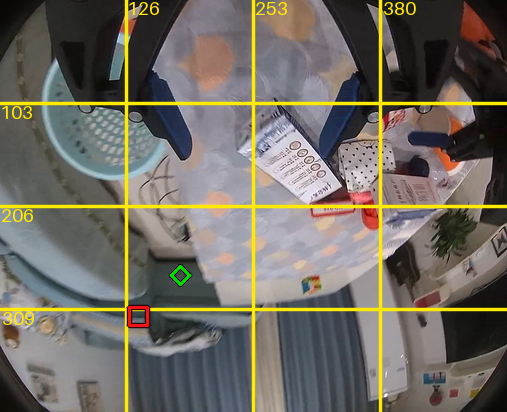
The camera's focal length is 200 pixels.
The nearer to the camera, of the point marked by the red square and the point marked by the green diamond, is the point marked by the red square.
